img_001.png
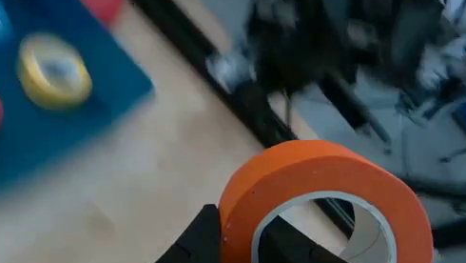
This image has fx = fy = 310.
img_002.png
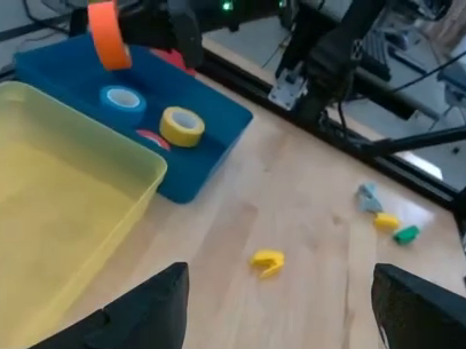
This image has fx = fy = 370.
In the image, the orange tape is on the left.
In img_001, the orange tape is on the right.
